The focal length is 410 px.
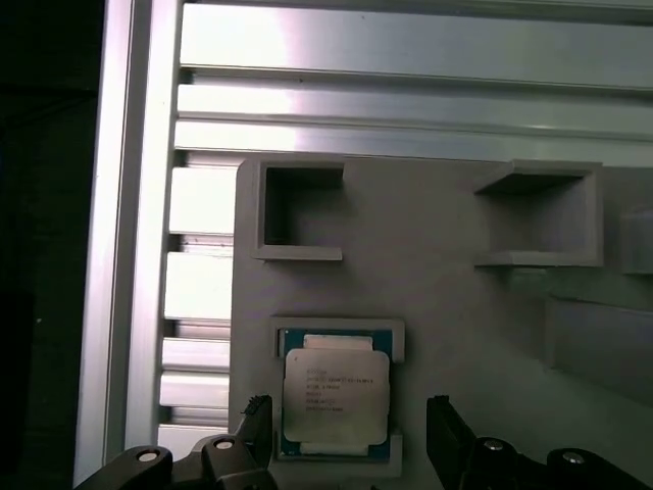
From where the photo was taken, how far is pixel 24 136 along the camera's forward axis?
1.034m

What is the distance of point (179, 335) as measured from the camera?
0.622ft

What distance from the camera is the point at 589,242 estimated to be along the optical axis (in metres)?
0.144

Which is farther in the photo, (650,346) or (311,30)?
(311,30)

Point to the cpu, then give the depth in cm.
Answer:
[335, 401], 16.4 cm

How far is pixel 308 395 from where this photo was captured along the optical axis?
164 millimetres

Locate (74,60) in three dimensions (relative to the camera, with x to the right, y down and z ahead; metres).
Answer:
(-0.647, -0.491, 1.034)

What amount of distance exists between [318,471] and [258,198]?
11.5cm

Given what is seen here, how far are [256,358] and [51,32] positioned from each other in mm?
1254

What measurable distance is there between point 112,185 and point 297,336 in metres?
0.112

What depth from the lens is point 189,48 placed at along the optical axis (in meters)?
0.193

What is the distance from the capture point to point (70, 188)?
102.9 cm

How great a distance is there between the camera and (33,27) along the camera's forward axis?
1.038 m

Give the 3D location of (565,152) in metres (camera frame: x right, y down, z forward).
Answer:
(0.115, -0.047, 0.191)

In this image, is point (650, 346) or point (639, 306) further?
point (639, 306)

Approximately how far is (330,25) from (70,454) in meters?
1.209

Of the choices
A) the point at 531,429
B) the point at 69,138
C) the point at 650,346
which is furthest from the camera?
the point at 69,138

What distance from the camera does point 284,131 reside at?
192mm
